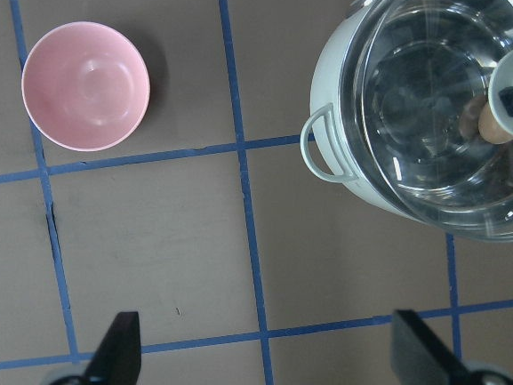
Question: how far the lid @ 433,52 from gripper fingers
Use mm.
Answer: Around 391 mm, I'd say.

